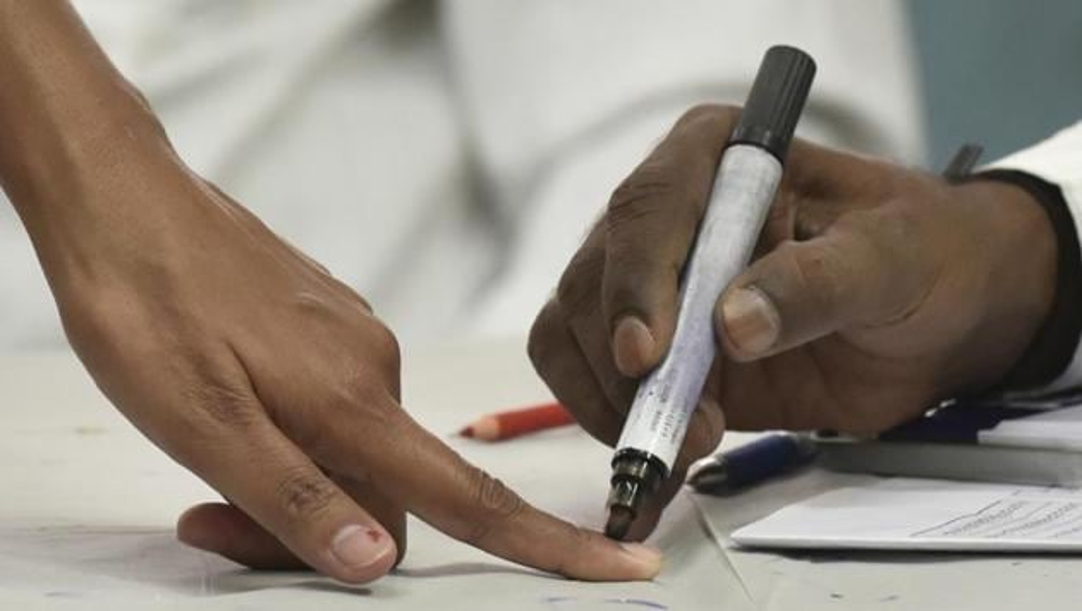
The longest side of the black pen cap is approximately 2.8 cm.
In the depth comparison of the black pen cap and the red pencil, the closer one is the black pen cap.
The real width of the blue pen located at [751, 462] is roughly 1.1 cm.
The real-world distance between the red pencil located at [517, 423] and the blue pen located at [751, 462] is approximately 11.2 cm.
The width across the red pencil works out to 0.7 cm.
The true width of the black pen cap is 1.4 cm.
